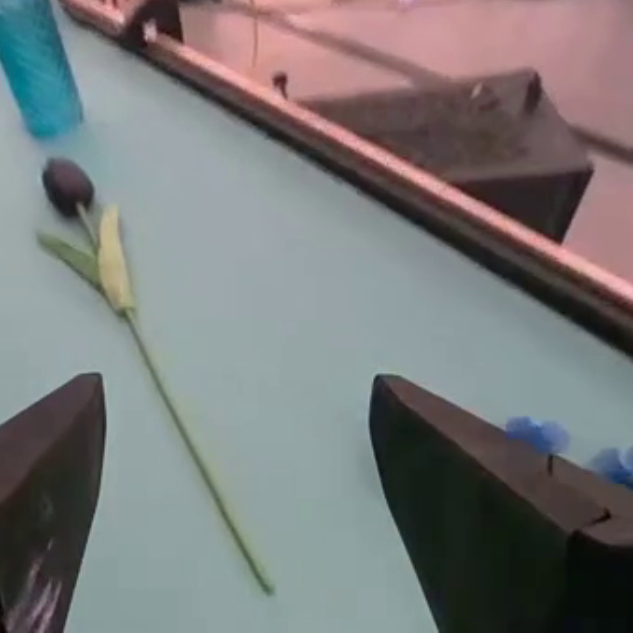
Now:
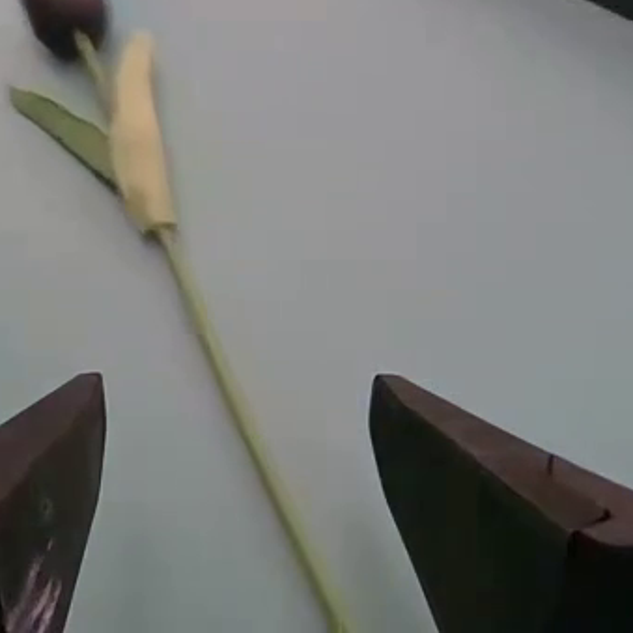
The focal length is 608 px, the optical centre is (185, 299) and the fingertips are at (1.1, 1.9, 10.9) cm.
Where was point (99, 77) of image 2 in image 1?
[90, 228]
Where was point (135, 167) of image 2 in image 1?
[111, 276]
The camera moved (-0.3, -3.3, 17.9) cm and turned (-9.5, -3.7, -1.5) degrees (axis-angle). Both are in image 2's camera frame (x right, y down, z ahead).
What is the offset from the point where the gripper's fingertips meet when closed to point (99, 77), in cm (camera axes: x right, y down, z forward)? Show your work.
In image 1: (90, 228)
Lens distortion: small
Corrected for the turn = (90, 228) rotated by (9.5, 3.7, 1.5) degrees = (131, 122)
Disparity in y = 122 − 77 = 45 px
Pixels from centre = 122 − 299 = -177 px
Depth = (focal length × move down − pixels from centre × move ahead) ÷ disparity = (608 × (-3.3) − (-177) × 17.9) ÷ 45 = (-2006.4 − (-3168.3)) ÷ 45 = 1161.9 ÷ 45 = 25.8 cm
Right of the camera = (x − centre x) × depth ÷ focal length = (99 − 185) × 25.8 ÷ 608 = -3.6 cm
Down from the camera = (y − centre y) × depth ÷ focal length = (77 − 299) × 25.8 ÷ 608 = -9.4 cm
Offset = (right, down, depth) − fingertips = (-3.6, -9.4, 25.8) − (1.1, 1.9, 10.9) = (-4.7, -11.3, 14.9) cm
If I closed now, would that point be between the fingertips? no
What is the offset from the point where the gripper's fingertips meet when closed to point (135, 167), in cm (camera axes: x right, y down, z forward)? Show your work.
In image 1: (111, 276)
Lens distortion: small, but the parallax is too slight for a reliable depth
Depth by eye ≈ 21.6 cm
Right of the camera = (x − centre x) × depth ÷ focal length = (135 − 185) × 21.6 ÷ 608 = -1.8 cm
Down from the camera = (y − centre y) × depth ÷ focal length = (167 − 299) × 21.6 ÷ 608 = -4.7 cm
Offset = (right, down, depth) − fingertips = (-1.8, -4.7, 21.6) − (1.1, 1.9, 10.9) = (-2.9, -6.6, 10.7) cm
If I closed now, would that point be between the fingertips? no
